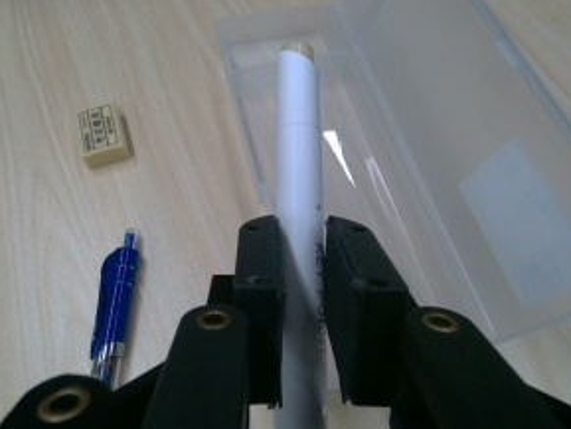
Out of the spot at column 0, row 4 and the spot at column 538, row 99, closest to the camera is the spot at column 538, row 99.
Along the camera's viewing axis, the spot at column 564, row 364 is 19 centimetres out.
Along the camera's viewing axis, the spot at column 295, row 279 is 9 centimetres out.
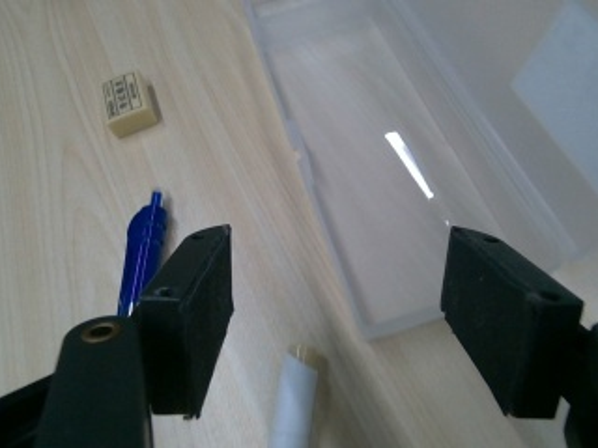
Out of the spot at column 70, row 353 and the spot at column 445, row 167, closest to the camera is the spot at column 70, row 353.
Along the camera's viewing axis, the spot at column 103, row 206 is 19 centimetres out.
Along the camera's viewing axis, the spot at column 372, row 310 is 15 centimetres out.
